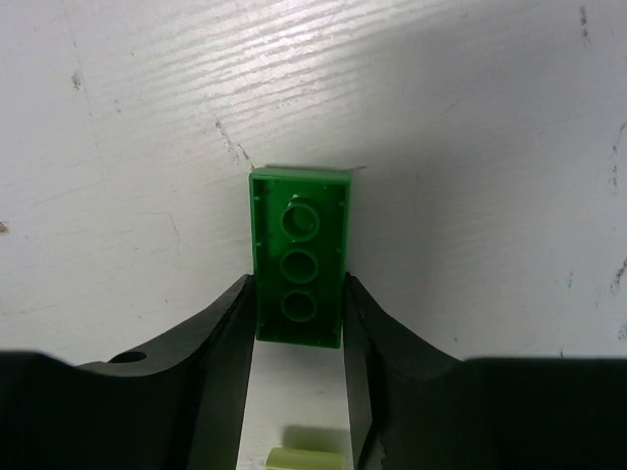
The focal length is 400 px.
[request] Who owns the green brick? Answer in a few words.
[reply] Can't tell from the photo.
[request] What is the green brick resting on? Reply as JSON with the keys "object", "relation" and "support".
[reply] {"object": "green brick", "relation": "on", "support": "scuffed white surface"}
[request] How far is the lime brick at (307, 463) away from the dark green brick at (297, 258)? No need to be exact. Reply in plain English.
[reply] The distance is about 4 in.
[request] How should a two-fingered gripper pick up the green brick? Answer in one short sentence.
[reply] Close the fingers gently on its two long sides, then lift it straight up.
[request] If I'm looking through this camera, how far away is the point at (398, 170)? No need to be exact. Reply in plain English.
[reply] Roughly 5 in.
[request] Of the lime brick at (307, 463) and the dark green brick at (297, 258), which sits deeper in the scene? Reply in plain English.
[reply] The lime brick is farther.
